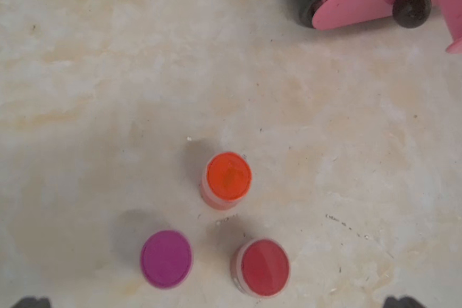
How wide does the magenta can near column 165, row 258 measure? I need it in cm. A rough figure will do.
3 cm
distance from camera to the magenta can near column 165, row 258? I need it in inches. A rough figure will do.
8 in
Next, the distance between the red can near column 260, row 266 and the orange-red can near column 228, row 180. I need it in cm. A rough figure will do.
5 cm
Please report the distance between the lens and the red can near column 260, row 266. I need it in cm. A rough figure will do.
22 cm
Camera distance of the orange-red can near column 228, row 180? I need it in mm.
234 mm
